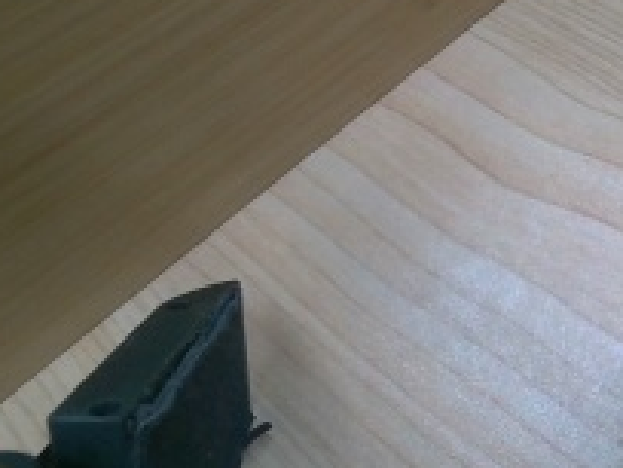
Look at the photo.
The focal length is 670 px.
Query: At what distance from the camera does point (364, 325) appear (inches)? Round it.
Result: 4 inches
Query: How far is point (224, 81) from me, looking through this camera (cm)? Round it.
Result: 11 centimeters
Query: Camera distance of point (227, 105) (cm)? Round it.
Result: 11 centimeters
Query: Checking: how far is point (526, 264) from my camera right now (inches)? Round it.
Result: 4 inches
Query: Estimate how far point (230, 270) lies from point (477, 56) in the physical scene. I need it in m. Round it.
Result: 0.07 meters
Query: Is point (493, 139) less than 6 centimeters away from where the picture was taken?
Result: No
